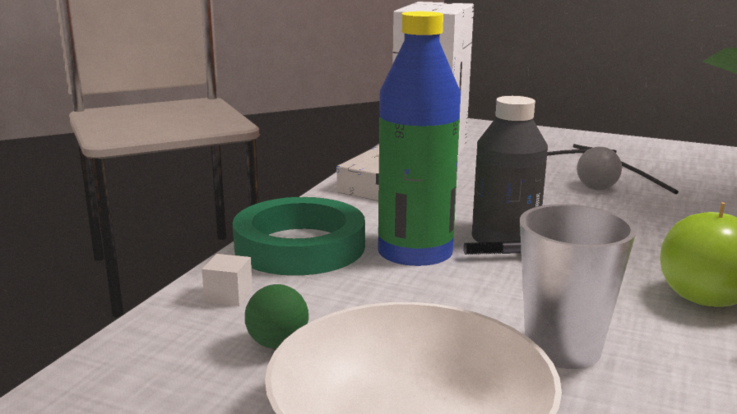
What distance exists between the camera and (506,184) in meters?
0.597

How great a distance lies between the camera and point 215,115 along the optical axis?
6.864ft

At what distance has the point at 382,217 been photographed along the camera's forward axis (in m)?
0.590

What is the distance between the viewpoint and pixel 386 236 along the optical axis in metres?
0.591

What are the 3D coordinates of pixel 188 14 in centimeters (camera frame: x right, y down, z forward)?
(-51.6, -55.4, 217.4)

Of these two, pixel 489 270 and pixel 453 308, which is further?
pixel 489 270

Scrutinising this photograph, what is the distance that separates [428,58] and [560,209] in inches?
5.86

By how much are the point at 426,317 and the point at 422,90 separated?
0.561 ft

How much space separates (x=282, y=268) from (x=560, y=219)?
211mm

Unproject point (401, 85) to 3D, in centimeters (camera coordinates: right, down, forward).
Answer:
(2.4, -8.8, 54.5)

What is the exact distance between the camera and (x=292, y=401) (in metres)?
0.392

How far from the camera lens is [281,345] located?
0.417 metres

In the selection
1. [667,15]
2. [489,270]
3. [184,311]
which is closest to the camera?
[184,311]

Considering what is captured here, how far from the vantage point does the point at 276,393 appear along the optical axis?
1.249 feet

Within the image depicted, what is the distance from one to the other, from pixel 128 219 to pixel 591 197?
83.92 inches

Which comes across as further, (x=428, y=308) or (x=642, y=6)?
(x=642, y=6)

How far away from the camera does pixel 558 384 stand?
0.383 meters

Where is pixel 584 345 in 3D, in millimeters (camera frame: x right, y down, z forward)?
(127, 82, 447)

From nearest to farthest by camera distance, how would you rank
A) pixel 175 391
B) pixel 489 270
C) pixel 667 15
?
pixel 175 391 → pixel 489 270 → pixel 667 15

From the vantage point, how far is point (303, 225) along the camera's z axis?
65.4 centimetres

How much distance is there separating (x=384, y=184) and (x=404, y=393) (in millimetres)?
198

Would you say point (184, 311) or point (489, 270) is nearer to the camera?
point (184, 311)

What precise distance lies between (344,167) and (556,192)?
21.0 centimetres
